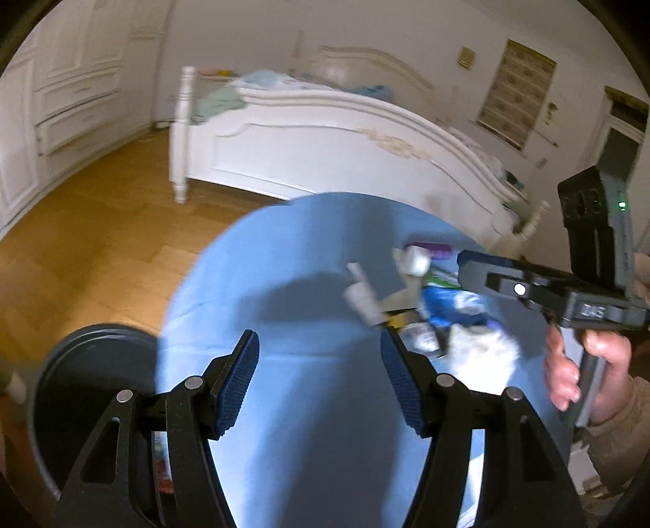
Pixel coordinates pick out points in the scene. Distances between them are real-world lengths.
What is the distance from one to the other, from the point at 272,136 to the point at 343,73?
216.5 cm

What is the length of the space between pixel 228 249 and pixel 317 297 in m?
0.096

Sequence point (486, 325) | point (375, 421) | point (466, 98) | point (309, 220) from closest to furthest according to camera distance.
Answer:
point (375, 421) < point (486, 325) < point (309, 220) < point (466, 98)

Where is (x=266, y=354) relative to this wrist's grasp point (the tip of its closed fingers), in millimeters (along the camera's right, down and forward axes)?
(-37, 25, 40)

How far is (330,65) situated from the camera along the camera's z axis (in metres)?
2.136

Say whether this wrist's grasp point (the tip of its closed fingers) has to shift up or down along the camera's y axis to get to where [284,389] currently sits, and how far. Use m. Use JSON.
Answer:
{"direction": "down", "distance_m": 0.046}

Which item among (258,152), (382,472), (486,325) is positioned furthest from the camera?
(258,152)

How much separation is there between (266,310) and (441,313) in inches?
7.27

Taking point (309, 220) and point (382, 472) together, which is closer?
point (382, 472)

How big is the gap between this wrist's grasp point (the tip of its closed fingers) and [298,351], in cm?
5.9

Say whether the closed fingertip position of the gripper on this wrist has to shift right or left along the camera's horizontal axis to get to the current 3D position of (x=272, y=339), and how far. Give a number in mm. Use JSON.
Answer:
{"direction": "left", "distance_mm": 34}

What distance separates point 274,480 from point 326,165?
1076 mm

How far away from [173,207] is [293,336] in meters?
1.236

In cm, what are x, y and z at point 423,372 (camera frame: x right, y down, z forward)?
(3.8, 3.7, 8.1)

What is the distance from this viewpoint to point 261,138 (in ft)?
3.093

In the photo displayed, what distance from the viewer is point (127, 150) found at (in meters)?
1.446

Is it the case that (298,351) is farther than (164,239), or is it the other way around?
(164,239)

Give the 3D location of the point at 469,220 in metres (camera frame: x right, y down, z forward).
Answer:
(0.771, -0.262, 1.103)

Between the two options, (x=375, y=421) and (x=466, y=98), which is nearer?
(x=375, y=421)

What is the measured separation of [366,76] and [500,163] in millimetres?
1949

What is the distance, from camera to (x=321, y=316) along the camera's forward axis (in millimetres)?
214

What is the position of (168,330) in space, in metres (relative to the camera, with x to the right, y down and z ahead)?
(-0.111, 0.043, 0.158)

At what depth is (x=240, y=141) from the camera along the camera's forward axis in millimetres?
953

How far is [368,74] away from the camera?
2171 mm

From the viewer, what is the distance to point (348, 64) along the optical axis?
83.19 inches

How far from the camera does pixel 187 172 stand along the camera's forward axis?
1.058 m

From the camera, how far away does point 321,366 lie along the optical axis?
0.178m
